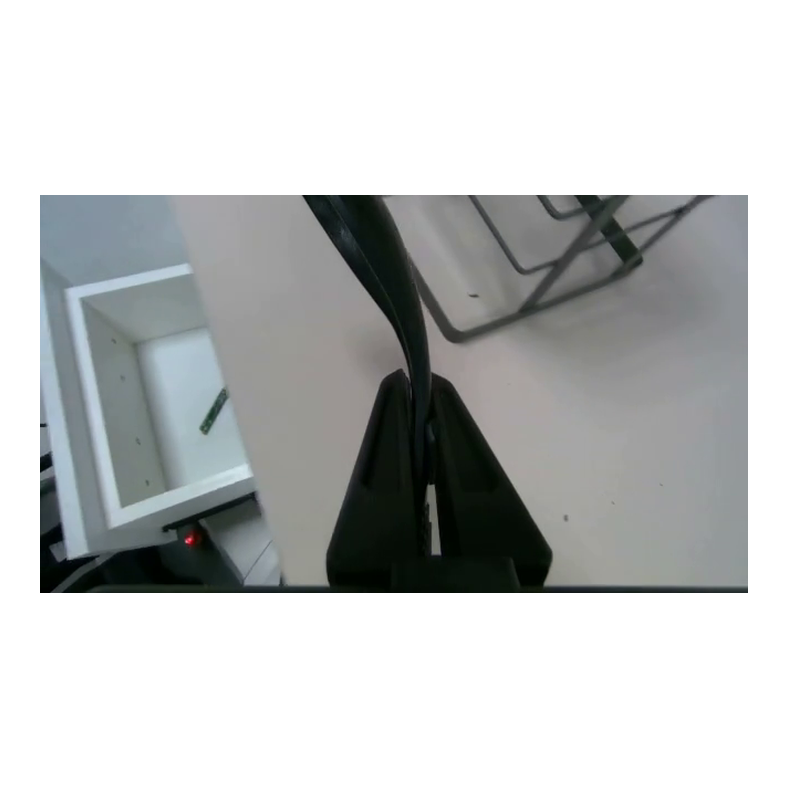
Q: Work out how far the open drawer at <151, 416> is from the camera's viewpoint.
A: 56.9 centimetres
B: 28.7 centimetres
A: A: 56.9 centimetres
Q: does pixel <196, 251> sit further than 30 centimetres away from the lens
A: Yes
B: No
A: B: No
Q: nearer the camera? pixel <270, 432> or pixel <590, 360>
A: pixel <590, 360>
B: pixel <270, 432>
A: B: pixel <270, 432>
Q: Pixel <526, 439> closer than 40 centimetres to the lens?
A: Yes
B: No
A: A: Yes
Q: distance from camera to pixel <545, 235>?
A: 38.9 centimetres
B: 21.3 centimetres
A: B: 21.3 centimetres
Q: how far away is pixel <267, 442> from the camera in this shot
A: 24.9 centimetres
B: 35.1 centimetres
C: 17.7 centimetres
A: C: 17.7 centimetres
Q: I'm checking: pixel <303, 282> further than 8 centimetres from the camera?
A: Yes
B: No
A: A: Yes
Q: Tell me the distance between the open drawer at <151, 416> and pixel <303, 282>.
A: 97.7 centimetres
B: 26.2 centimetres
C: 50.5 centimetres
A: C: 50.5 centimetres
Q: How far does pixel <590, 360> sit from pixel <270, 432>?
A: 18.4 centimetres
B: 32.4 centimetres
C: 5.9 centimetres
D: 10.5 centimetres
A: A: 18.4 centimetres
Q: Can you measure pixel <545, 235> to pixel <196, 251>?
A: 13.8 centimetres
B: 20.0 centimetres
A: B: 20.0 centimetres
